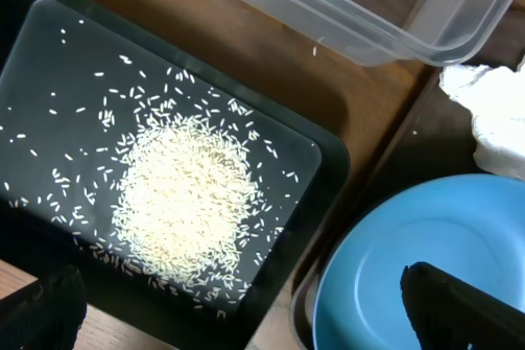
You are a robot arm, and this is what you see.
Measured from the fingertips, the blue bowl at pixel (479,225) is 24.6 cm away.
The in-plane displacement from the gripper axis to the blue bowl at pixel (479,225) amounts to 18.3 cm right and 8.5 cm down.
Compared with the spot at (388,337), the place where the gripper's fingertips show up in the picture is higher.
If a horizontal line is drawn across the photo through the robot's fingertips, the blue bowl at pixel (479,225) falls above it.
